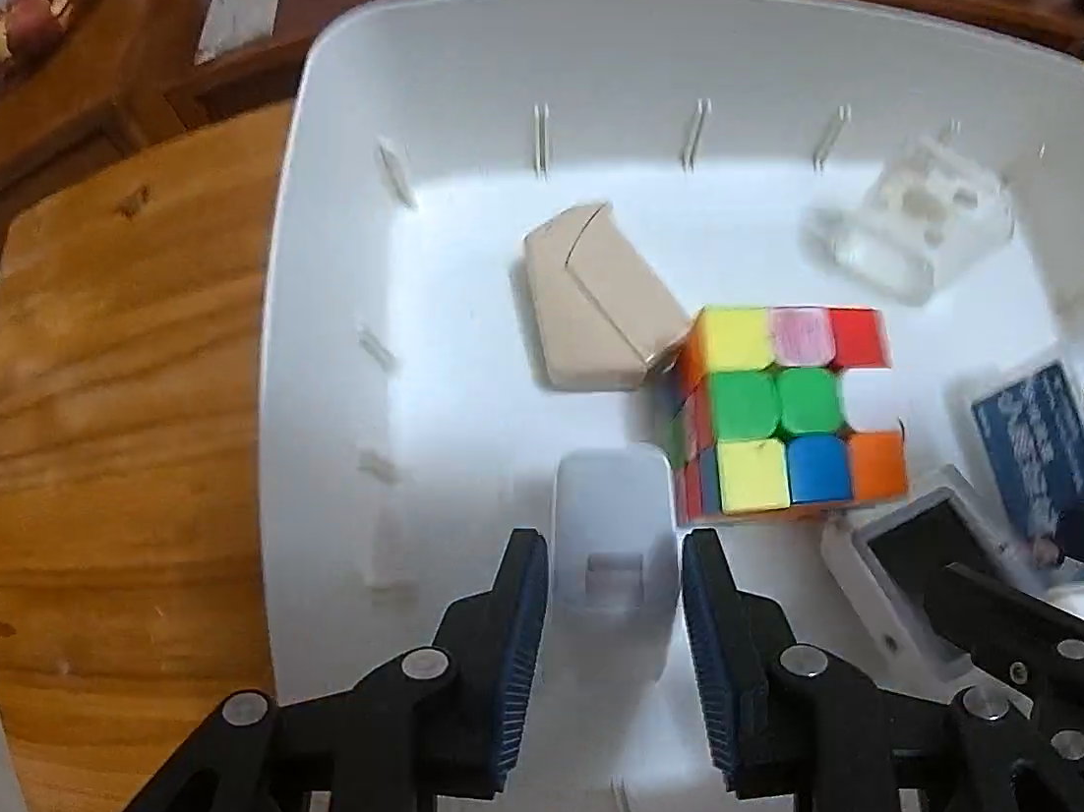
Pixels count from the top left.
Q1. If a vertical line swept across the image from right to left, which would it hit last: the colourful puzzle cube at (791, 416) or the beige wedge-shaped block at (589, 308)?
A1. the beige wedge-shaped block

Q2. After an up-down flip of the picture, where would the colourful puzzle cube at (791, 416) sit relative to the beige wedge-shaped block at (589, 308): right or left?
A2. right

